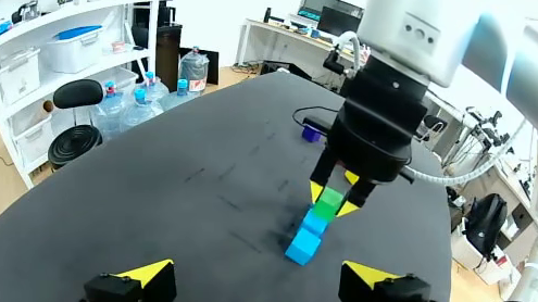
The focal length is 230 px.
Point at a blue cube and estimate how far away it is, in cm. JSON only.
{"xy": [303, 247], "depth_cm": 26.2}
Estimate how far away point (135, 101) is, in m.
1.080
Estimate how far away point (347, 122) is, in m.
0.170
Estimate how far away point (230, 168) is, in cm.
37.2
